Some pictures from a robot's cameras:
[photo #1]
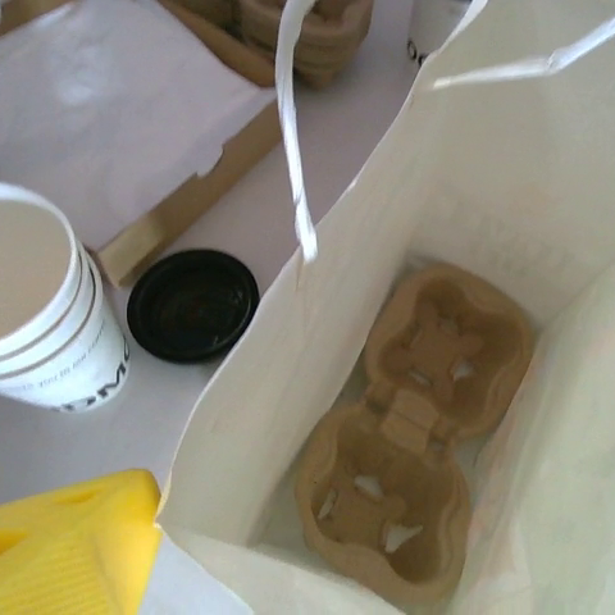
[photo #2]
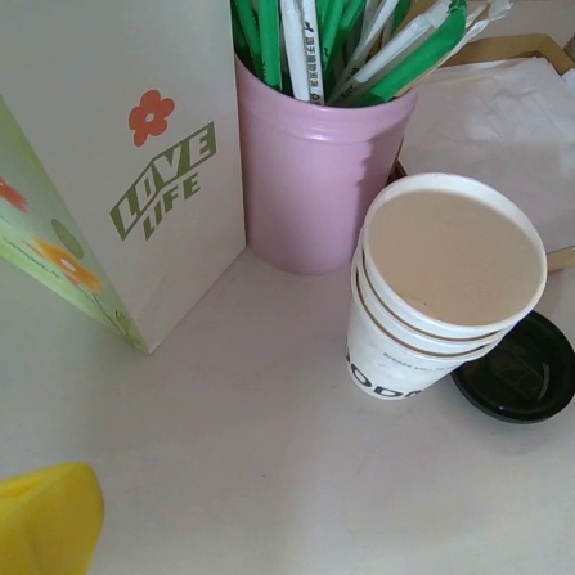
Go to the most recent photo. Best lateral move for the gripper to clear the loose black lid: left.
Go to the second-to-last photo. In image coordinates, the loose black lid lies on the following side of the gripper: left.
